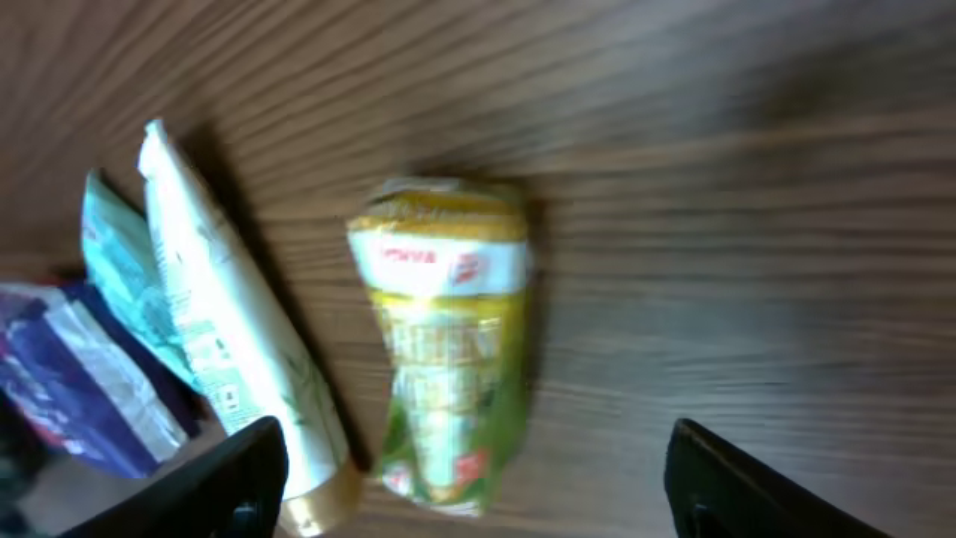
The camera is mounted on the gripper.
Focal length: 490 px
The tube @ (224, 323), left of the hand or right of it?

left

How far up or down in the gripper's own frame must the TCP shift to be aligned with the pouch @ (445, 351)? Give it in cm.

down 2.0

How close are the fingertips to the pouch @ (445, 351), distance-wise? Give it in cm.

6.5

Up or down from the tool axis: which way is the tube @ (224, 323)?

down

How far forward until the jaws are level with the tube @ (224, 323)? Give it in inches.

4.8

